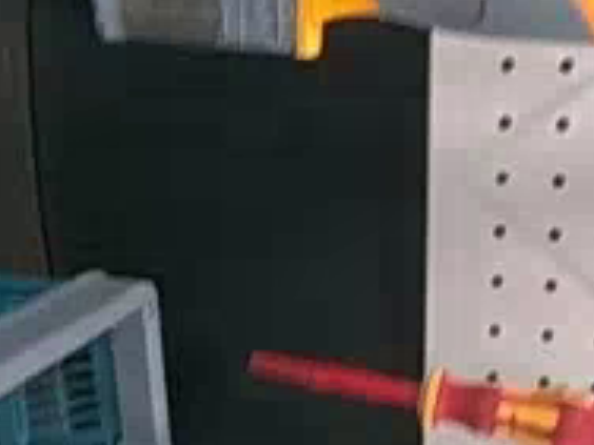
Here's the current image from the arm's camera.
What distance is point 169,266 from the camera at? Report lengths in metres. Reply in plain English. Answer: From where the picture was taken, point 169,266 is about 0.45 m away.
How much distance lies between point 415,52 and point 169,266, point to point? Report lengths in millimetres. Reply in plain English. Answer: Point 415,52 and point 169,266 are 207 mm apart.
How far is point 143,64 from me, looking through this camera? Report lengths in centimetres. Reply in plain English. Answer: The distance from the camera to point 143,64 is 43 cm.
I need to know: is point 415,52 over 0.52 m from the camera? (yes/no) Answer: No.
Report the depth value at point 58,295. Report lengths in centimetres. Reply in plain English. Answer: Relative to the camera, point 58,295 sits at a depth of 30 cm.
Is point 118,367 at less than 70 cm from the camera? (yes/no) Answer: Yes.
